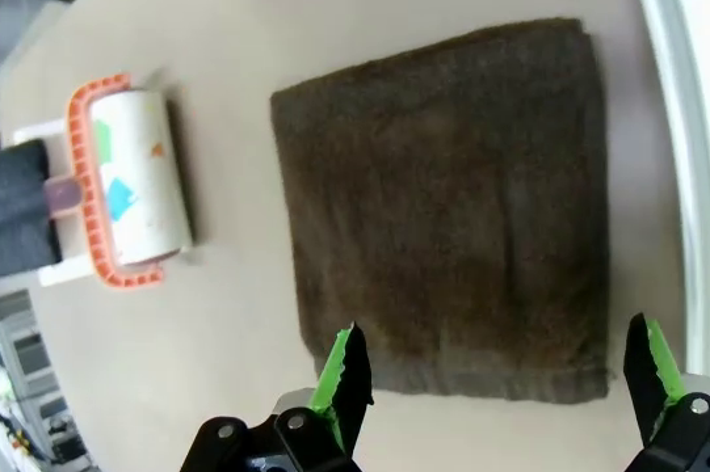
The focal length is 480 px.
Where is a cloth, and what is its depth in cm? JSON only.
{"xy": [449, 207], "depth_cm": 20.7}
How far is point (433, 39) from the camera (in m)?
0.207
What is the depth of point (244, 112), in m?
0.267
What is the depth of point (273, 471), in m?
0.084
